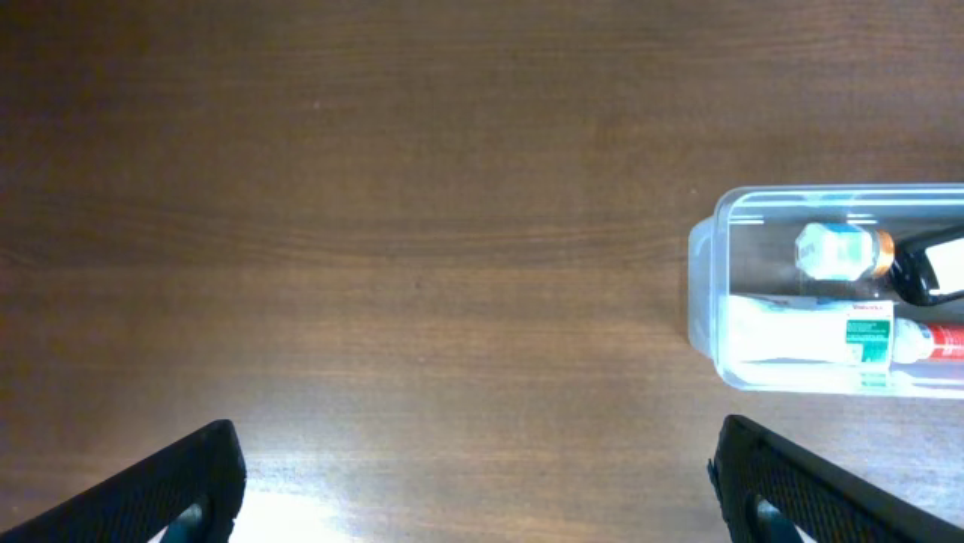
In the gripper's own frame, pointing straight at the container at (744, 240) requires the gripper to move down.
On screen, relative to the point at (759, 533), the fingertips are higher.
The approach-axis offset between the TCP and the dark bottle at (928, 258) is 260 mm.
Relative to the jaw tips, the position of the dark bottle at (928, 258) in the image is higher.
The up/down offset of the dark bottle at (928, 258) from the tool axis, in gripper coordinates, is 78 mm down.
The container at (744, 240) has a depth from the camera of 411 mm.
